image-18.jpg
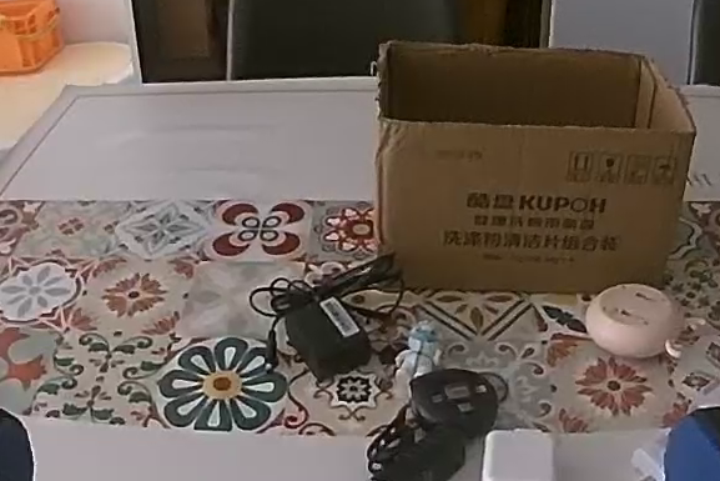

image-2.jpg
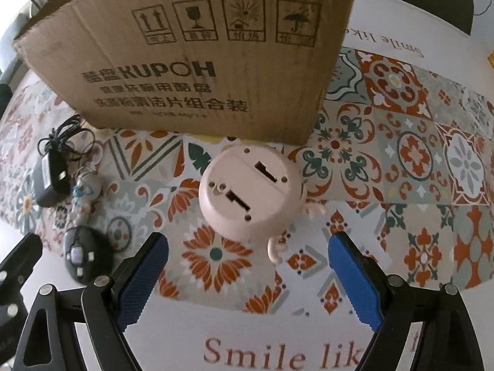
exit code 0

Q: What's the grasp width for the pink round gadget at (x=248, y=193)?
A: The pink round gadget at (x=248, y=193): about 2.7 inches.
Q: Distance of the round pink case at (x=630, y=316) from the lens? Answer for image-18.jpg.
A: Close to 20.5 inches.
